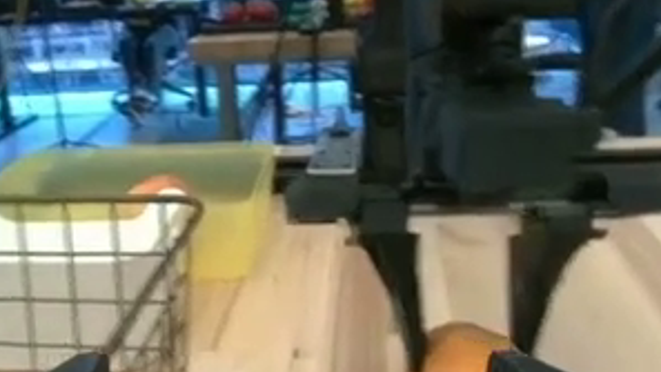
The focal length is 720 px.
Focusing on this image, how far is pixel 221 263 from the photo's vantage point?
565 millimetres

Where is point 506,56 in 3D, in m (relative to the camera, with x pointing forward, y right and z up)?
(0.348, 0.078, 0.057)

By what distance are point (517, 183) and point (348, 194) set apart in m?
0.08

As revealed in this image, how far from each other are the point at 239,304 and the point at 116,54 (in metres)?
3.69

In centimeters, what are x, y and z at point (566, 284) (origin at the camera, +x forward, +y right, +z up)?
(54.8, 16.9, -7.3)

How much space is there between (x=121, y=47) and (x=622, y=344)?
3.81 metres

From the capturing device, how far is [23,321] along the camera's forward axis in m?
0.42

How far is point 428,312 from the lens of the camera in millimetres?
509

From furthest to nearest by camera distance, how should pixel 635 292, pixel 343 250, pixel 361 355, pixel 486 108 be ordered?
1. pixel 343 250
2. pixel 635 292
3. pixel 361 355
4. pixel 486 108

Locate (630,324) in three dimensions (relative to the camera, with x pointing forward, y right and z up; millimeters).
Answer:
(493, 194, -92)

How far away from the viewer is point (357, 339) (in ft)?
1.56

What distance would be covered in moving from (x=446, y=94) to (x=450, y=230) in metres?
0.33

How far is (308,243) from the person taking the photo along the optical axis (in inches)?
24.95

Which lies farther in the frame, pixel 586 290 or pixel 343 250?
pixel 343 250

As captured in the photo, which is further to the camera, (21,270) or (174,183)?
(174,183)

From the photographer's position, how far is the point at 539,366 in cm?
10.0

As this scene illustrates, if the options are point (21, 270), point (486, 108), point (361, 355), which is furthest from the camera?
point (361, 355)

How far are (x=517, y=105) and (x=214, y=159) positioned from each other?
44.6 cm

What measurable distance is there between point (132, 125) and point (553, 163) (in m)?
3.82

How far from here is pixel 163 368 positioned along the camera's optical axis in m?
0.34

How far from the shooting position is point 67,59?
3915 millimetres

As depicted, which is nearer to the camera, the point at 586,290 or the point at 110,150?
the point at 586,290

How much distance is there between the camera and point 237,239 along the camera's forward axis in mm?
565
